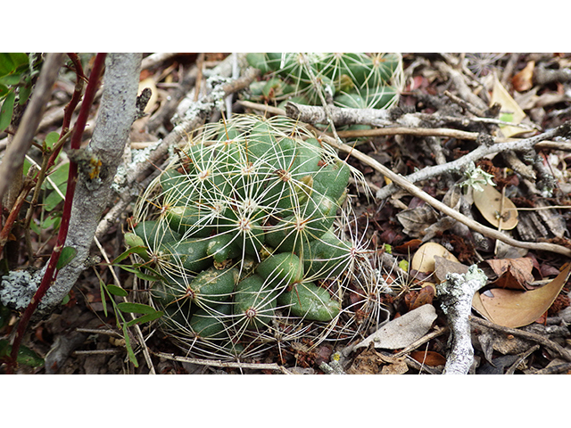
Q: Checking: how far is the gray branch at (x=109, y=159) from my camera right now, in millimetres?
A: 158
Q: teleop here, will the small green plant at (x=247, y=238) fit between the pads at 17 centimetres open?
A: yep
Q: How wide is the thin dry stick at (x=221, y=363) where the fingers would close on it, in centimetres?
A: 0.2
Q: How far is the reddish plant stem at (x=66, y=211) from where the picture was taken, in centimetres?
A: 16.7
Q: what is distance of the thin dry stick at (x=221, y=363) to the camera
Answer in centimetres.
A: 18.8
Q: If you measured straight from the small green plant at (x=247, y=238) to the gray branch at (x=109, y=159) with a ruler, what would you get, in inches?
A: 2.1
